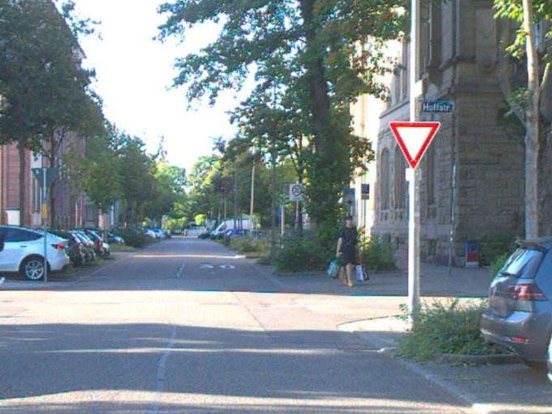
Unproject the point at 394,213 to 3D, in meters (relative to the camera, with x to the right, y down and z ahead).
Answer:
(5.81, 0.30, 64.85)

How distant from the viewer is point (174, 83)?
146 feet

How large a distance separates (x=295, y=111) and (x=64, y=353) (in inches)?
1551

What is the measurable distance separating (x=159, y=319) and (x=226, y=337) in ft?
10.8

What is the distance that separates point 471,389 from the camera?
12.8 metres

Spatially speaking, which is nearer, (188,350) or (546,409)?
(546,409)

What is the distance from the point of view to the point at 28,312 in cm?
2442

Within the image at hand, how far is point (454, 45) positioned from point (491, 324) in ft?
111

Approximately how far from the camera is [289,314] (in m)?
24.0

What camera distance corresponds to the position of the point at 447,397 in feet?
40.5

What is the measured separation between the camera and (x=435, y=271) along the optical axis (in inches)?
1684

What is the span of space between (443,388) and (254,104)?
36.3 metres

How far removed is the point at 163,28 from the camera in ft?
153

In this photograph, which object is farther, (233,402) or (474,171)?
(474,171)

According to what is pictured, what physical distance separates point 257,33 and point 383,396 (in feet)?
123

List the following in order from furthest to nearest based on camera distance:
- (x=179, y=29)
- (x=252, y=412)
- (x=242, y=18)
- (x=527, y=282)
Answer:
(x=179, y=29) → (x=242, y=18) → (x=527, y=282) → (x=252, y=412)

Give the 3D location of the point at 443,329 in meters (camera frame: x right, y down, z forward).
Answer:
(2.05, 1.43, 16.08)

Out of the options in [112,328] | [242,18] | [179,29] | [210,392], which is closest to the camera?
[210,392]

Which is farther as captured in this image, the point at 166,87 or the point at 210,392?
the point at 166,87

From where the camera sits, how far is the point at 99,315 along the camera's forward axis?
920 inches

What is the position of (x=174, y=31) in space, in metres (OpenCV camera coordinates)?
(-3.64, -5.97, 47.02)

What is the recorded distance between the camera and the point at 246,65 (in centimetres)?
4762

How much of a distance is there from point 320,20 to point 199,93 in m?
8.76
